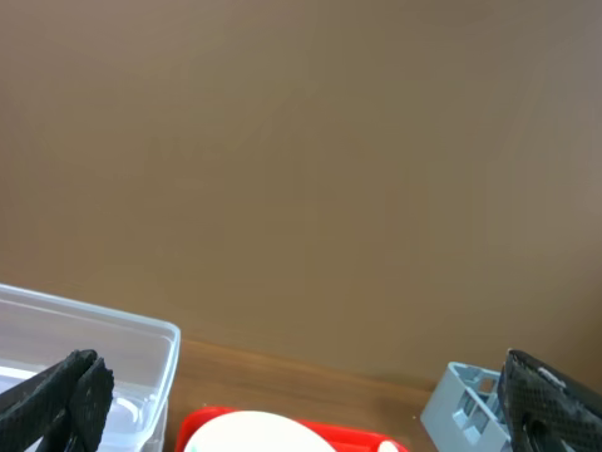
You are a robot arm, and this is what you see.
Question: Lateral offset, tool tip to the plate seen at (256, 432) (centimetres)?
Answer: 5.7 cm left.

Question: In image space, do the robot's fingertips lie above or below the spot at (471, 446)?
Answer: Above.

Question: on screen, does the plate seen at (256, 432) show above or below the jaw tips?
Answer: Below.

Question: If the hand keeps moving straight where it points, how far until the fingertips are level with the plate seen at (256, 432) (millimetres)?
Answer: About 250 mm.

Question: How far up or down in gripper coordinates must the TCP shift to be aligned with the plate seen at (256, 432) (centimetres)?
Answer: 35.2 cm down.

